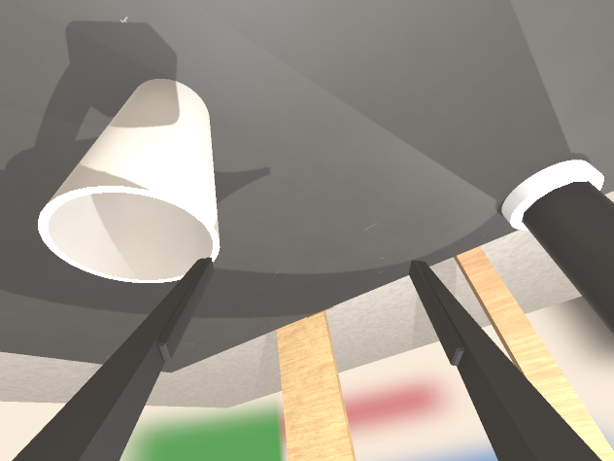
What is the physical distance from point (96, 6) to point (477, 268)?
146.5cm

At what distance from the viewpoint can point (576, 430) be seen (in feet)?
3.01

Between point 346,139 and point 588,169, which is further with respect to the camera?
point 588,169

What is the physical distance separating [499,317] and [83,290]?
1.36 meters

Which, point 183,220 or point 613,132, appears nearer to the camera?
point 183,220

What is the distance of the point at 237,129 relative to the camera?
20.7cm

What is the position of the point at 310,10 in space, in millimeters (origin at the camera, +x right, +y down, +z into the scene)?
(2, -121, 158)

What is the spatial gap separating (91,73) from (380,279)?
0.39m

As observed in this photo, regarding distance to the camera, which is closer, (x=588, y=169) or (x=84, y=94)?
(x=84, y=94)

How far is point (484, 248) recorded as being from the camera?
2.12 meters

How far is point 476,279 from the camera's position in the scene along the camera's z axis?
1.27 meters

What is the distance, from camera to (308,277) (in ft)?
1.28

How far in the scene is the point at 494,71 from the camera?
0.663 ft

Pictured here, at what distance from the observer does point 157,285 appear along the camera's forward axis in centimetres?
34.7

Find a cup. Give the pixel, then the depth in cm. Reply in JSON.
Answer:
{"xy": [149, 164], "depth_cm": 11.4}

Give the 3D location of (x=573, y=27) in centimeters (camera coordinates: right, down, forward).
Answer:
(17.4, -13.2, 18.7)

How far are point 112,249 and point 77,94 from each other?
103 millimetres

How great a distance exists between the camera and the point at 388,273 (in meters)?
0.42
